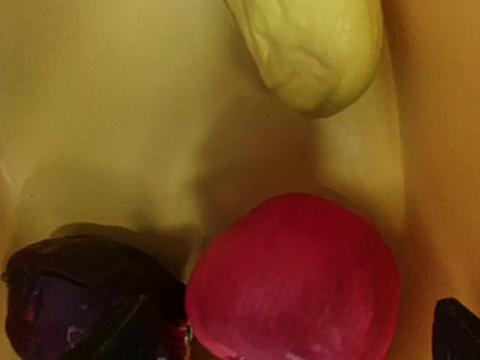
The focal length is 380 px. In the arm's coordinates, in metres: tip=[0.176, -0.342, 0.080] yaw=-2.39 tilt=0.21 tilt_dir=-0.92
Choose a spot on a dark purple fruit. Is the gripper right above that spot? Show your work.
Dark purple fruit: at (67, 282)
Spot straight below the gripper: (294, 305)
Error right in the picture ≈ -0.085 m
Error up in the picture ≈ -0.011 m (measured parallel to the ground, though from here the point appears above the landing spot)
Picture right, in the arm's axes = (cos(yaw), sin(yaw)) = (cos(-2.39), sin(-2.39)) = (-0.731, -0.683)
Picture up, in the arm's axes = (-sin(yaw), cos(yaw)) = (0.683, -0.731)
Move = error right * picture right + error up * picture up = -0.085 * (-0.731, -0.683) + (-0.011) * (0.683, -0.731) = (0.055, 0.066) m
Target = tip + move = (0.176, -0.342) + (0.055, 0.066) = (0.231, -0.276) m
Length of the move = sqrt(0.055^2 + 0.066^2) = 0.086 m
Lined up (within 0.02 m)? 0.086 >= 0.02, so no
